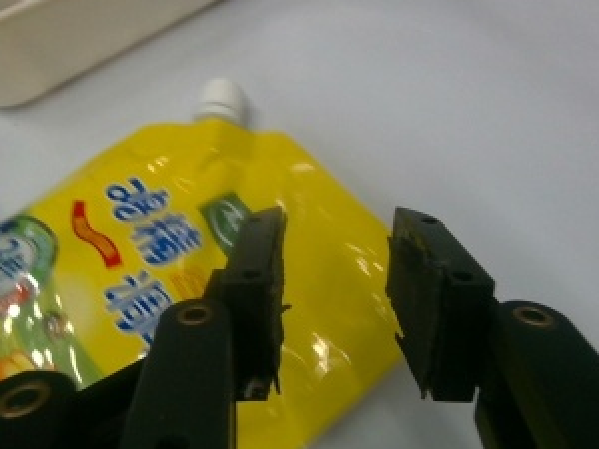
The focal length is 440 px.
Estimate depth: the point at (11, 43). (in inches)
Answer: 7.2 in.
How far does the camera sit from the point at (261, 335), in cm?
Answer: 7.6 cm.
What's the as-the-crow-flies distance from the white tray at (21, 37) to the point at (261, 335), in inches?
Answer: 7.2 in.
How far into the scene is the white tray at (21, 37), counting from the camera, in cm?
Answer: 18.3 cm.
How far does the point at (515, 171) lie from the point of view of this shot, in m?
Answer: 0.197 m.
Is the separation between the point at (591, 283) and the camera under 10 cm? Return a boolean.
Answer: False
